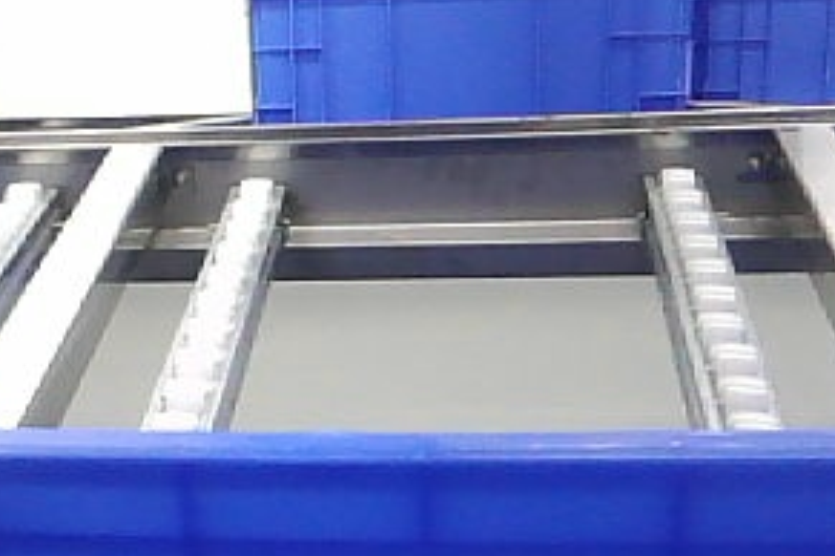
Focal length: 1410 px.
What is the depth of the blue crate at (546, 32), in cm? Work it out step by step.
Actual size ≈ 41.3 cm
Edge pixels: (253, 46), (689, 25)
Apparent size = √((689 − 253)² + (46 − 25)²) = 437 px
Depth = focal length × actual size ÷ apparent size = 1410 × 41.3 ÷ 437 = 133.3 cm
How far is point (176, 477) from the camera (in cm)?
40.5
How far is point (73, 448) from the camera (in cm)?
40.8
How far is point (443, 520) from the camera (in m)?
0.401
